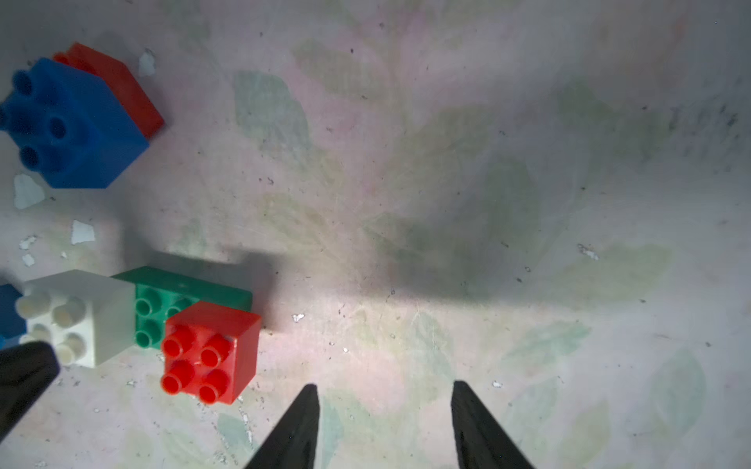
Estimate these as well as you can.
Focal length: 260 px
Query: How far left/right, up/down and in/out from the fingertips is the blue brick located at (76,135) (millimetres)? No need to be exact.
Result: left by 113, then up by 77, then forward by 40
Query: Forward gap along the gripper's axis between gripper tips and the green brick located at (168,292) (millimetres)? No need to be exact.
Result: 41
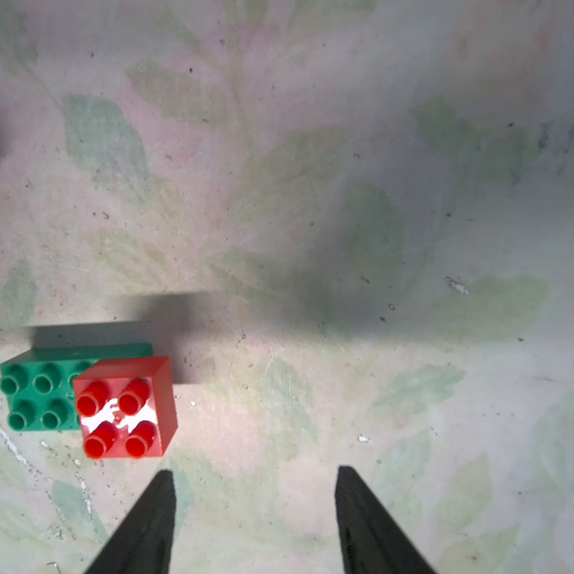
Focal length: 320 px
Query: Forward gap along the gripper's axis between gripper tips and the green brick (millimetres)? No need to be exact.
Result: 47
